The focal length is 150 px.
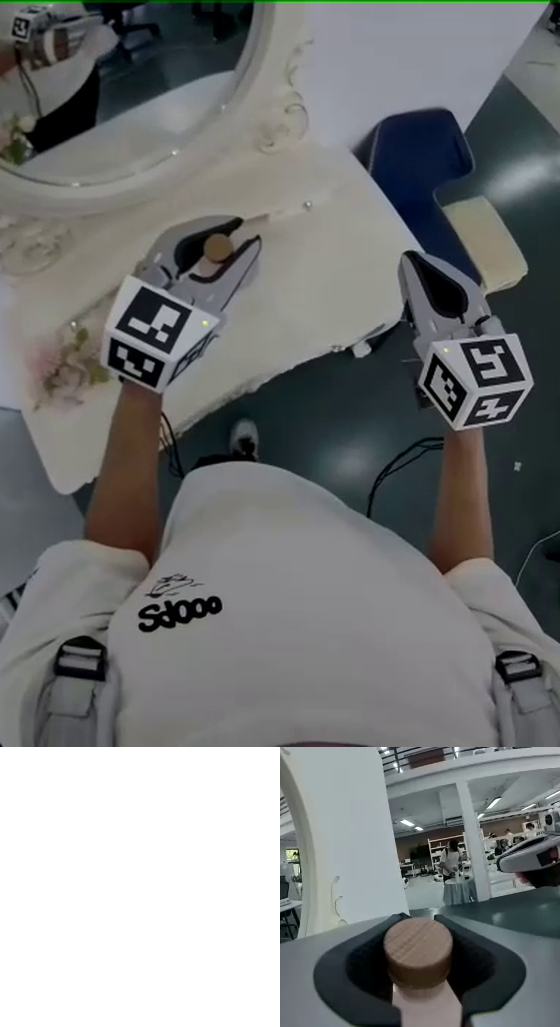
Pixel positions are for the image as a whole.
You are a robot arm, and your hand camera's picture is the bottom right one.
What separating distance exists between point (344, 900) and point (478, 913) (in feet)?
7.723

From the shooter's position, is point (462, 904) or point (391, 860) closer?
point (391, 860)

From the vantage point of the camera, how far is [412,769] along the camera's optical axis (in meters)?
2.327

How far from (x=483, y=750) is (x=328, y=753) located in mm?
3619

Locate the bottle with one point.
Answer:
(418, 968)

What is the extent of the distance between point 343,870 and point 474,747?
12.172 ft

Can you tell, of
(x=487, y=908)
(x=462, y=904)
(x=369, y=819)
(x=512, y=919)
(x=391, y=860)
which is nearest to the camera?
(x=369, y=819)

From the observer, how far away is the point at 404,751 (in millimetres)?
2346

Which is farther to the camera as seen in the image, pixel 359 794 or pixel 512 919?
pixel 512 919

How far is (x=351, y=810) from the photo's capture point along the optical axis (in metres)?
0.487

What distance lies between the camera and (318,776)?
0.299 m

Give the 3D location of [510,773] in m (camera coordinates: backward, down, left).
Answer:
(-2.173, -2.125, -1.862)

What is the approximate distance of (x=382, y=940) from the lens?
96mm

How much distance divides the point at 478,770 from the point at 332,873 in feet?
10.267

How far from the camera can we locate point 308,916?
1.077 ft

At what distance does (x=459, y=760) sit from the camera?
7.044ft

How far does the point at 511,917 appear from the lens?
2041mm

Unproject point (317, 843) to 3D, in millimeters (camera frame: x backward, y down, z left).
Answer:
(-322, -97, 258)
